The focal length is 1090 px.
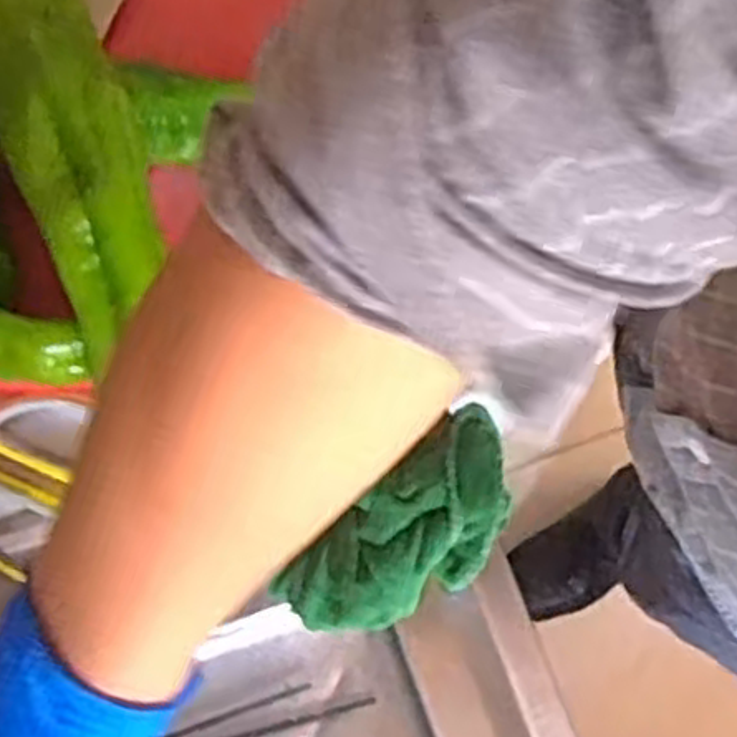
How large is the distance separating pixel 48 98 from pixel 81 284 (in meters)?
0.076

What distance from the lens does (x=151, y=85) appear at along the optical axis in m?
0.485

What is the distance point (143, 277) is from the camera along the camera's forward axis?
45.2cm

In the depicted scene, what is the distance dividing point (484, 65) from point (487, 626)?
0.458 metres

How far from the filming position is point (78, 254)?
44.8 cm

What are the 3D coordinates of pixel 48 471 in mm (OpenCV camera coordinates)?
(-154, 49, 523)

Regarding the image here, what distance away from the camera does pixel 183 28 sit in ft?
1.798

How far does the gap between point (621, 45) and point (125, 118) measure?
314mm

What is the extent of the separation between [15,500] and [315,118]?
365mm

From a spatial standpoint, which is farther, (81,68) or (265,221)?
(81,68)

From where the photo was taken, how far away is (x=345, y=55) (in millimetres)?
211

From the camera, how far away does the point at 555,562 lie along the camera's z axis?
4.300ft

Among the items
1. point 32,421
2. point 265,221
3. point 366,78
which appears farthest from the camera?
point 32,421

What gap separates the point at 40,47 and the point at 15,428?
18.4 cm

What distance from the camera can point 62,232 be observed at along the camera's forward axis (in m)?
0.447

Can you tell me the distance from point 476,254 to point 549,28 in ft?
0.175

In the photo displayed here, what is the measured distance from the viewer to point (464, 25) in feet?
0.626

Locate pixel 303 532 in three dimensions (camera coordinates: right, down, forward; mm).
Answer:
(-19, 48, 321)

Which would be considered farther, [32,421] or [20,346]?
[32,421]

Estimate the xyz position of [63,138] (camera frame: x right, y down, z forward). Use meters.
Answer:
(-0.124, -0.094, 0.440)

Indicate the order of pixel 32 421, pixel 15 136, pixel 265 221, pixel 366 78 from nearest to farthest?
pixel 366 78 → pixel 265 221 → pixel 15 136 → pixel 32 421

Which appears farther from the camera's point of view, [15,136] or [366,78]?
[15,136]

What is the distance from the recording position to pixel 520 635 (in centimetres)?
59.6
